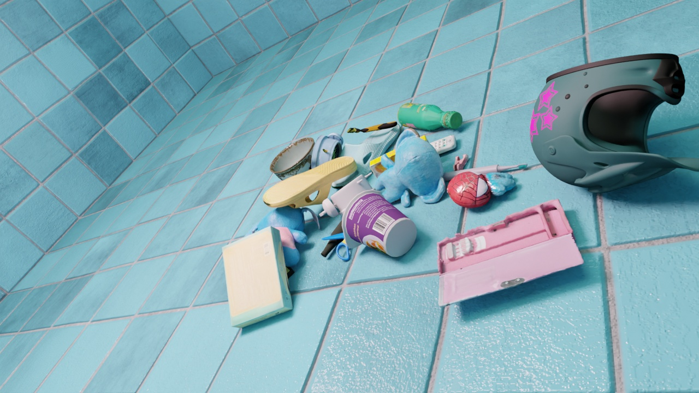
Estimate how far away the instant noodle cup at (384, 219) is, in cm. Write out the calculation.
Opposite edges: (342, 226), (416, 226)
True size ≈ 15.3 cm
Apparent size = 416 − 342 = 74 px
Focal length ≈ 500 px
Depth = focal length × true size ÷ apparent size = 500 × 15.3 ÷ 74 = 103.4 cm
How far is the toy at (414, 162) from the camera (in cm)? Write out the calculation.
Opposite edges: (408, 128), (407, 207)
True size ≈ 18.1 cm
Apparent size = √((408 − 407)² + (207 − 128)²) = 79 px
Depth = focal length × true size ÷ apparent size = 500 × 18.1 ÷ 79 = 114.6 cm
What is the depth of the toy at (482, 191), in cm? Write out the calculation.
Opposite edges: (447, 184), (515, 186)
True size ≈ 13.4 cm
Apparent size = √((515 − 447)² + (186 − 184)²) = 68 px
Depth = focal length × true size ÷ apparent size = 500 × 13.4 ÷ 68 = 98.5 cm
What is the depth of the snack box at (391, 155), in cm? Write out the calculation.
Opposite edges: (372, 172), (424, 134)
True size ≈ 15.6 cm
Apparent size = √((424 − 372)² + (172 − 134)²) = 64 px
Depth = focal length × true size ÷ apparent size = 500 × 15.6 ÷ 64 = 121.9 cm
